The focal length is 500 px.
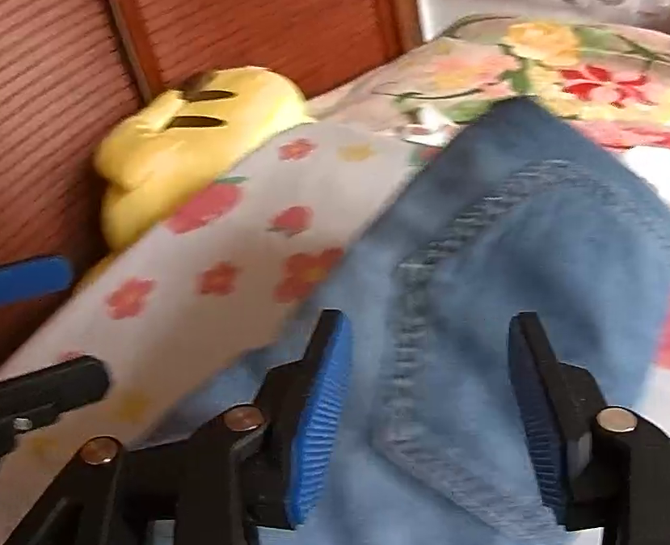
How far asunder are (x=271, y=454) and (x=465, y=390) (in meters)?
0.11

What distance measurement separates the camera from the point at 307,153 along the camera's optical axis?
16.78 inches

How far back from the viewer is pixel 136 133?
2.037 ft

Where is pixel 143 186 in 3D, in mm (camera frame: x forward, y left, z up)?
(585, 241, 98)

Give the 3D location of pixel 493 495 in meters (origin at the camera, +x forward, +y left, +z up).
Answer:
(0.160, -0.052, -0.081)

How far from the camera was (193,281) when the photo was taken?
34.3 cm

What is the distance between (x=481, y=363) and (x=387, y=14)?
47.46 inches

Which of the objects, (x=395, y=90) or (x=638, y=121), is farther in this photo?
(x=395, y=90)

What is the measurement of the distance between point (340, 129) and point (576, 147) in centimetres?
28.2

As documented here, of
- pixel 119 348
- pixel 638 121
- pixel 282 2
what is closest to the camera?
pixel 119 348

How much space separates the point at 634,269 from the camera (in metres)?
0.17

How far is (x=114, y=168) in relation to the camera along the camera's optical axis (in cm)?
58.5

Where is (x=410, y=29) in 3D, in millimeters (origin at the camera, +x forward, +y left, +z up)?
(1305, -200, 696)

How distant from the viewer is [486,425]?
17.1 centimetres

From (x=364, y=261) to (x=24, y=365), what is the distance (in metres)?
0.29

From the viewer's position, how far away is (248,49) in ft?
2.96

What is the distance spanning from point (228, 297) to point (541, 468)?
267mm

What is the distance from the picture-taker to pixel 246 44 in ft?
2.94

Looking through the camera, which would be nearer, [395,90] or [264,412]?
[264,412]

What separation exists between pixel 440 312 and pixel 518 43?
109.4 centimetres

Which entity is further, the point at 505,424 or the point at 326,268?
the point at 326,268

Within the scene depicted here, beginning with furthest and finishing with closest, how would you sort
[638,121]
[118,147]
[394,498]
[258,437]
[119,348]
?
1. [638,121]
2. [118,147]
3. [119,348]
4. [394,498]
5. [258,437]

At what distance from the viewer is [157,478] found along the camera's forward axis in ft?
0.25
